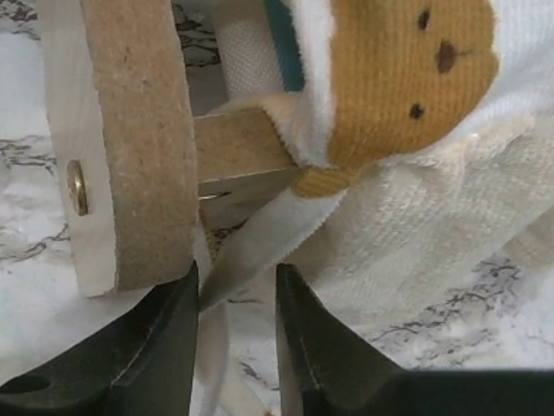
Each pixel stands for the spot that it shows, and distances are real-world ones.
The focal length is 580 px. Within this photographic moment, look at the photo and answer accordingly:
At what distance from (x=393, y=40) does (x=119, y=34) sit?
42mm

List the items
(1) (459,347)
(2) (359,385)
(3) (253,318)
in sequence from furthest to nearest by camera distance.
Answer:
(1) (459,347) → (3) (253,318) → (2) (359,385)

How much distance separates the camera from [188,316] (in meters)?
0.126

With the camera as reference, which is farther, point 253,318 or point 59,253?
point 253,318

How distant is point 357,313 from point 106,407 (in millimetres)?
123

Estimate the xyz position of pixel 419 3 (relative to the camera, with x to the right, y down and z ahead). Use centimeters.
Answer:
(2.2, -3.2, 9.1)

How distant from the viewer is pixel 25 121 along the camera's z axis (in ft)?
0.691

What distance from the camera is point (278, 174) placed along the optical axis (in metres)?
0.106

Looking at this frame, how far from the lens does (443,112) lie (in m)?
0.101

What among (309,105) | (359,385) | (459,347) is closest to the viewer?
(359,385)

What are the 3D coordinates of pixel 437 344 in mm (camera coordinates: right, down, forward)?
(72, 62, 261)

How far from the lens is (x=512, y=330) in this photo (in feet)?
0.911

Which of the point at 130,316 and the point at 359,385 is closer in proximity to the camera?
the point at 359,385

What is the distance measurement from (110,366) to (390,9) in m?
0.068

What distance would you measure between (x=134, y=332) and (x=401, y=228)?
0.058 meters

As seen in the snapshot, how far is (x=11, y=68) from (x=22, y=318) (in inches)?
3.63

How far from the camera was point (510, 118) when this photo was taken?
11.6 centimetres

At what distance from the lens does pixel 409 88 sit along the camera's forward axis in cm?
9.5

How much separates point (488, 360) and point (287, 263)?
0.530 feet

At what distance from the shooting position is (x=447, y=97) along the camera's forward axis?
99 mm

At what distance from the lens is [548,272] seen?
0.955 ft

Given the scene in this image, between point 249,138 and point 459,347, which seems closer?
point 249,138

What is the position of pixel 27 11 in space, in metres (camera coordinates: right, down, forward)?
(-0.096, -0.075, 0.217)
